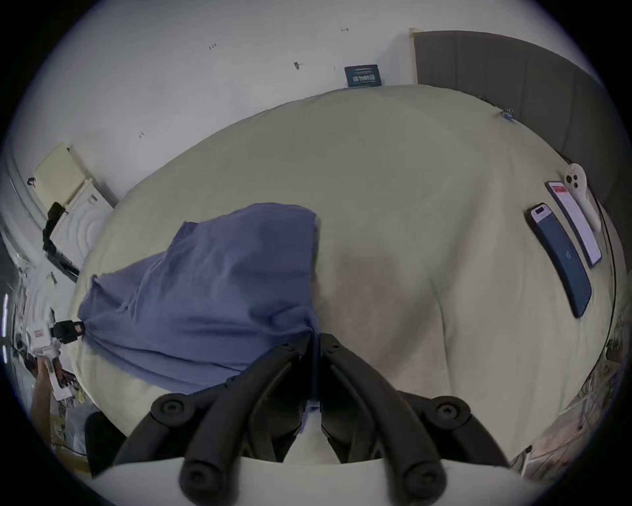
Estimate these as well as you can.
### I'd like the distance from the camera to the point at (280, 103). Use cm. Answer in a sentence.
In this image, the depth of the point at (280, 103) is roughly 72.2 cm.

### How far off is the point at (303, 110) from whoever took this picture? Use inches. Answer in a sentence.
From the lens, the point at (303, 110) is about 18.7 in away.

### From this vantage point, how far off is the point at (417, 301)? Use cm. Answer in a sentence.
The estimated depth of the point at (417, 301) from the camera is 12.0 cm.

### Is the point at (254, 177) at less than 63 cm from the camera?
yes

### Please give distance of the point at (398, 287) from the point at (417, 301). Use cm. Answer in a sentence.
The estimated distance from the point at (417, 301) to the point at (398, 287) is 1.8 cm.

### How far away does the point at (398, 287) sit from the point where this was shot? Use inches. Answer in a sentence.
From where the picture was taken, the point at (398, 287) is about 5.1 in away.

